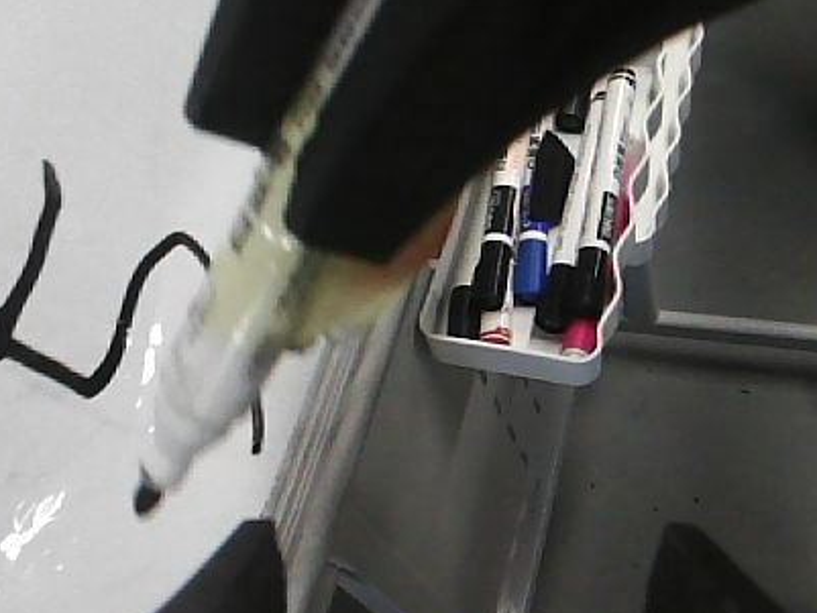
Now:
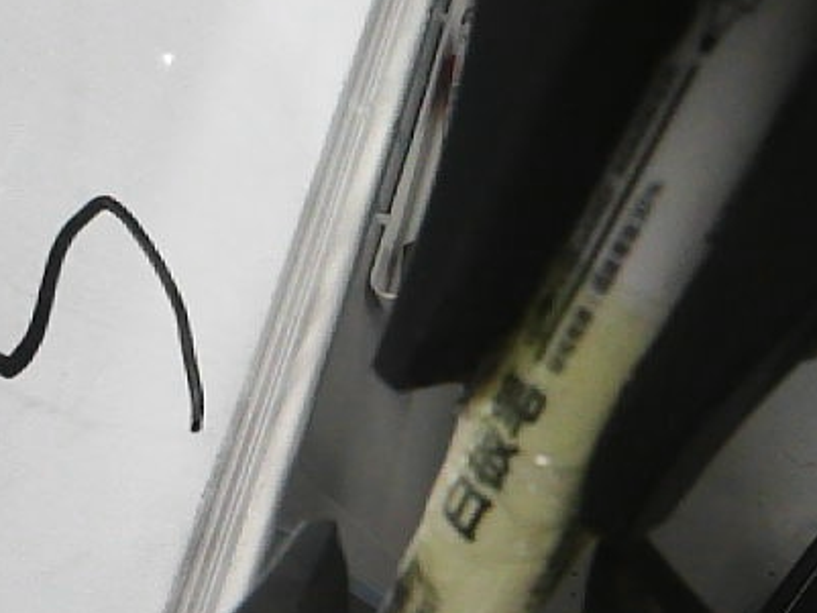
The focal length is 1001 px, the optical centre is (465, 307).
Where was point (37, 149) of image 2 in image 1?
[120, 188]
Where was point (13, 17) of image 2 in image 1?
[103, 67]
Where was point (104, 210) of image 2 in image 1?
[179, 245]
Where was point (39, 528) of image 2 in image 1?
[110, 540]
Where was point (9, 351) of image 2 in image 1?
[88, 373]
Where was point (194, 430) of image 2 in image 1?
[254, 453]
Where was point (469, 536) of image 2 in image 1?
moved
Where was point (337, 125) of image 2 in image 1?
hidden
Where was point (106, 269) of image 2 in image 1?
[179, 300]
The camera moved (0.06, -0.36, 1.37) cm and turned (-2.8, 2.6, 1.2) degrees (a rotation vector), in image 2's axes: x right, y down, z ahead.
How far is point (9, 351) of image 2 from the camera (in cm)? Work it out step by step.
In image 1: (88, 373)
Lens distortion: small
Without the rotation = (88, 373) rotated by (2.8, -2.6, -1.2) degrees = (37, 333)
Parallax in x = 37 - 9 = 28 px
Pixels from centre = 37 - 465 = -428 px
Depth = (focal length * move right - pixels from centre * move ahead) / parallax = (1001 * 0.06 - (-428) * 1.37) / 28 = (60.06 - (-586.36)) / 28 = 646.42 / 28 = 23.1 cm
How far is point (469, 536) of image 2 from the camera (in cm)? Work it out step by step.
In image 1: it moved, so can't triangulate
Estimated depth: about 10.5 cm
